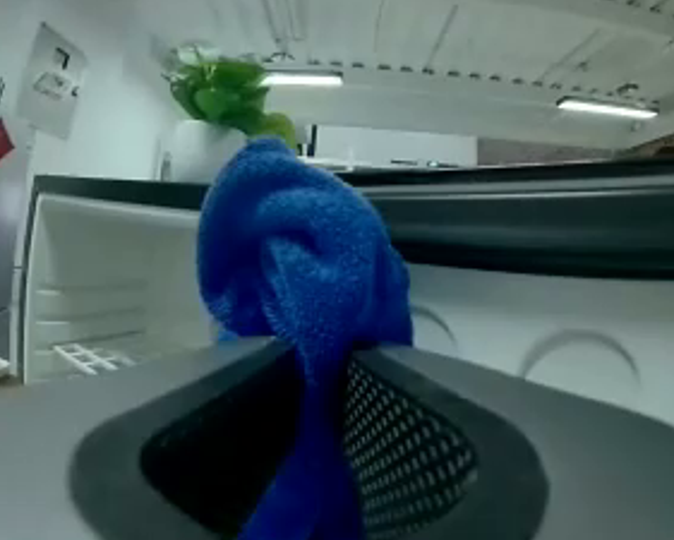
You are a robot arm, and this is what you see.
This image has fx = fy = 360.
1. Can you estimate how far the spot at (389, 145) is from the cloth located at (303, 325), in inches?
155.5 inches
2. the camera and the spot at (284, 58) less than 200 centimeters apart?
no
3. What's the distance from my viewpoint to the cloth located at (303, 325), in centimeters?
10.4 centimeters
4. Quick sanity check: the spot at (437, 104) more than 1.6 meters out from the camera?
yes
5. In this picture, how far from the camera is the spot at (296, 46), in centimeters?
301.4 centimeters
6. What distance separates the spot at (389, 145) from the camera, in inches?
148.3 inches
